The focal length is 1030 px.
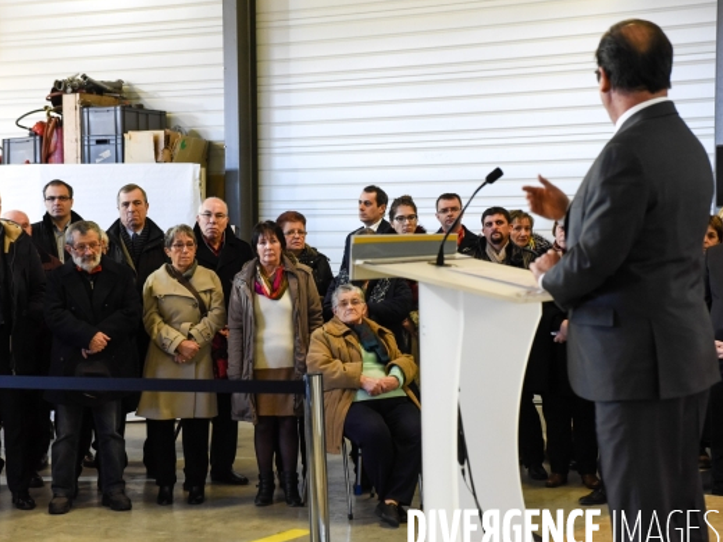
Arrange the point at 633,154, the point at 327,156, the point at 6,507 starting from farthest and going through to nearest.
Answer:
the point at 327,156 > the point at 6,507 > the point at 633,154

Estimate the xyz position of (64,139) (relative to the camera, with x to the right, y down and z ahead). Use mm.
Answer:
(-2475, -1096, 8589)

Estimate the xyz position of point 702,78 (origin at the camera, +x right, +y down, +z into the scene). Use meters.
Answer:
(2.40, -1.36, 7.30)

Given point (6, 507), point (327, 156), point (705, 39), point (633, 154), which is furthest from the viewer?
point (327, 156)

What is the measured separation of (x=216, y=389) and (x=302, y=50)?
5563 millimetres

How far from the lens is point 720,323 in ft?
16.7

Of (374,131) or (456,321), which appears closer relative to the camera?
(456,321)

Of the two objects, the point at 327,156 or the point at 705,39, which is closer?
the point at 705,39

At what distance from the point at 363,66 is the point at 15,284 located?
4.14m

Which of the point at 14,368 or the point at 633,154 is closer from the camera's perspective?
the point at 633,154

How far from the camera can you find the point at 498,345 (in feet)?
8.52

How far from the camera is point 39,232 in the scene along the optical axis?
5.84m

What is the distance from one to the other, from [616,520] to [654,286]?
0.57 m

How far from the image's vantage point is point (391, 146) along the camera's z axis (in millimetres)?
8310

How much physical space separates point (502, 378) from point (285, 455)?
2.69 m

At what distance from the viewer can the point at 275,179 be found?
28.8 ft

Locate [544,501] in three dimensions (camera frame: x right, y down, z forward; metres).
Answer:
(0.90, 1.14, 5.10)

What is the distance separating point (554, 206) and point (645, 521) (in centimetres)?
78

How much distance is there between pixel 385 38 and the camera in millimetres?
8289

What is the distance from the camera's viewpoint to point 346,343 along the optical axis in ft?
16.2

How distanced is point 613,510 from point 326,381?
2416 mm

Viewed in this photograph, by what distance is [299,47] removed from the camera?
28.2ft

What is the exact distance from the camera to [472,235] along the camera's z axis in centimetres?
623
